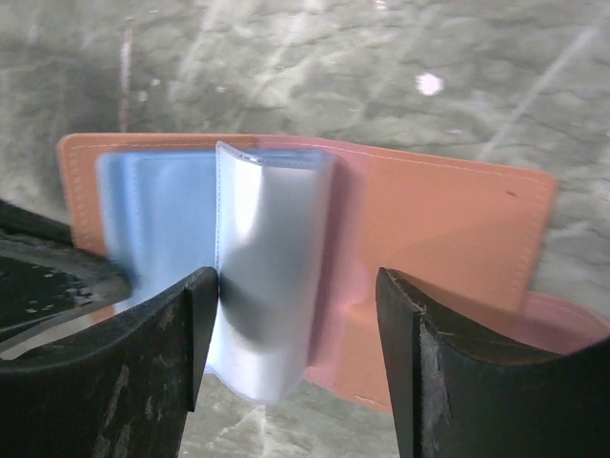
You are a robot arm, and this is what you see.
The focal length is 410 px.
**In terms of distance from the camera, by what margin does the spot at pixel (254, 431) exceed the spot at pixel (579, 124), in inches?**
My estimate is 3.4 inches.

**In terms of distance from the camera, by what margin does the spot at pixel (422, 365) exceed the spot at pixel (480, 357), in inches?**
My estimate is 0.9 inches.

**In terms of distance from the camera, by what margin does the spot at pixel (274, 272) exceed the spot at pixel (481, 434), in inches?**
My estimate is 3.0 inches.

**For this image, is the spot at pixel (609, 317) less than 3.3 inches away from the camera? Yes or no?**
no

